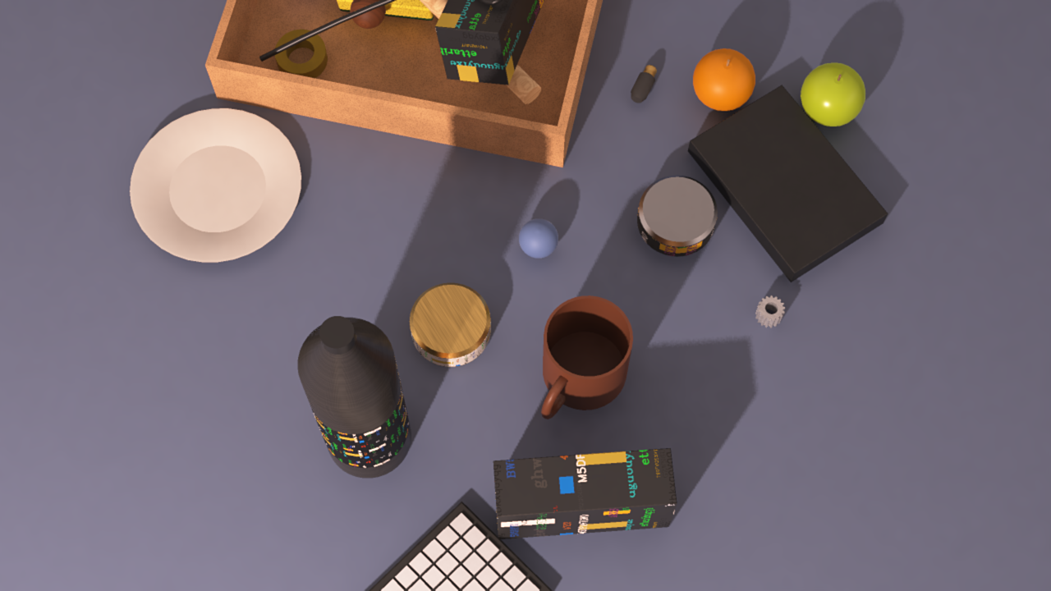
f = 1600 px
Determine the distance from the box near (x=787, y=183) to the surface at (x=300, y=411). 58cm
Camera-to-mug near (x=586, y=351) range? 169cm
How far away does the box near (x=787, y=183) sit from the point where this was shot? 174cm
